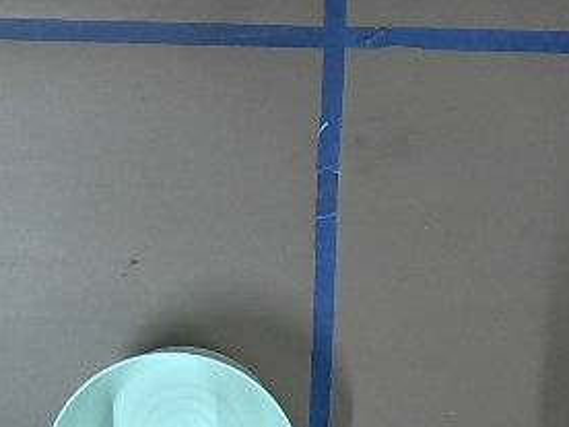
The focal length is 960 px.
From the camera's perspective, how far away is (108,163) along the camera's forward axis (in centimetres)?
45.8

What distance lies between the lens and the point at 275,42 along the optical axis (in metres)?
0.446

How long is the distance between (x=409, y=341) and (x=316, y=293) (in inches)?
2.03

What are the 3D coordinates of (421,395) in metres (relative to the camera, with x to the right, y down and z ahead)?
(0.068, 0.090, 0.474)

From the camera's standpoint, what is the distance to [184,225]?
0.462 m

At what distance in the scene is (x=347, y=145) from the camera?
1.487 feet

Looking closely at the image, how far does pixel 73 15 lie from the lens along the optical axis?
446mm

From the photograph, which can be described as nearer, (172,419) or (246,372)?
(246,372)

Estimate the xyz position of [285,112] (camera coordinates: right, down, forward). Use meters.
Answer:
(0.001, -0.047, 0.451)

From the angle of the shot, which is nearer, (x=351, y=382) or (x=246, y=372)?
(x=246, y=372)

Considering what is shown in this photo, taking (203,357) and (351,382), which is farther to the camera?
(351,382)

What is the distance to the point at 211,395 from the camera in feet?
1.552

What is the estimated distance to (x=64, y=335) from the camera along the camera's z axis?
1.552 ft

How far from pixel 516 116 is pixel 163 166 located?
0.167 meters

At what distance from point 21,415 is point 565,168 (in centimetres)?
29.4

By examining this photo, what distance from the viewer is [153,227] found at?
462 millimetres

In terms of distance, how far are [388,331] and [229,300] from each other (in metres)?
0.079

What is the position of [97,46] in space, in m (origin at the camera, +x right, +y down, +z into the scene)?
(-0.086, -0.077, 0.448)

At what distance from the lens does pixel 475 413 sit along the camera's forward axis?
1.557 feet

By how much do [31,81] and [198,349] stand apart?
150mm

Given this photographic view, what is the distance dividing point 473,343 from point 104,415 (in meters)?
0.185
